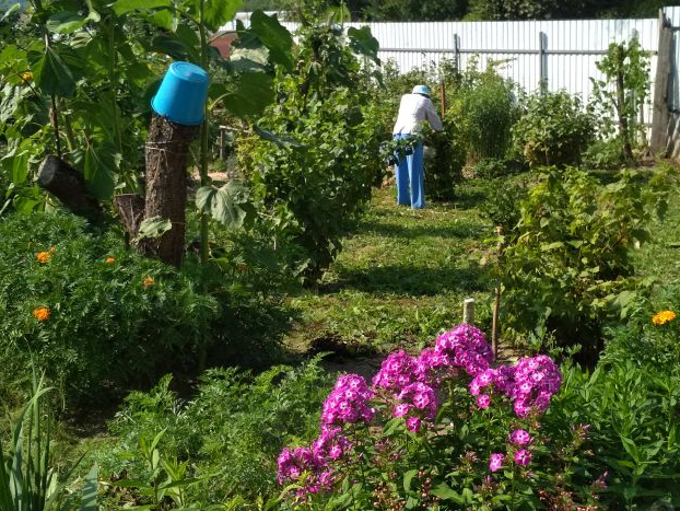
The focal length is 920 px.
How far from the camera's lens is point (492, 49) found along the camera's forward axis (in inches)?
636

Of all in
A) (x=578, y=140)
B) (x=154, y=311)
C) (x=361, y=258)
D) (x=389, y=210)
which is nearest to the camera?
(x=154, y=311)

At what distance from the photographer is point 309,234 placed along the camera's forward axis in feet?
22.7

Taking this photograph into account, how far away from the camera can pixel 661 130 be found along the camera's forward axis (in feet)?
43.8

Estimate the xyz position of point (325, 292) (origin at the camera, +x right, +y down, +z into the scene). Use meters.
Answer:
(-0.11, 0.29, 7.11)

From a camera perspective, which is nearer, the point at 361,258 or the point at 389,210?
the point at 361,258

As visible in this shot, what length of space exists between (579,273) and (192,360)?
2172 millimetres

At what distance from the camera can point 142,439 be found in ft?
10.9

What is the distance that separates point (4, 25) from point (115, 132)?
27.9ft

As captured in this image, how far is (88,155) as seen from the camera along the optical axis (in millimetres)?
5434

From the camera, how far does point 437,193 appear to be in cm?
1088

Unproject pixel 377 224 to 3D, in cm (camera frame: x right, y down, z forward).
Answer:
(40, -32, 954)

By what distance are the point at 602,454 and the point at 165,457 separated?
1.51 meters

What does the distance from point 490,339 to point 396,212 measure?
16.9 ft

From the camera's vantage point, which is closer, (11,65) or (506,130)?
(11,65)

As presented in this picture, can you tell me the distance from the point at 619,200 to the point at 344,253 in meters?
3.85

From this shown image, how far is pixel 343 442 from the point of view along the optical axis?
9.26 feet

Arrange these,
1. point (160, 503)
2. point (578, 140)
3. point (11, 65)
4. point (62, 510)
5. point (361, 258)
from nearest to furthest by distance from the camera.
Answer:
point (62, 510) → point (160, 503) → point (11, 65) → point (361, 258) → point (578, 140)

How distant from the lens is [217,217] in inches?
192

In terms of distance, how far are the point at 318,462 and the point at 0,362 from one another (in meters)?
2.46

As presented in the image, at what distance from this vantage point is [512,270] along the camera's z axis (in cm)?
497

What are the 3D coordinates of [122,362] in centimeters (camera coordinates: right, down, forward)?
(-106, 52, 458)

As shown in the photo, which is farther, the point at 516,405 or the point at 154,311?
the point at 154,311
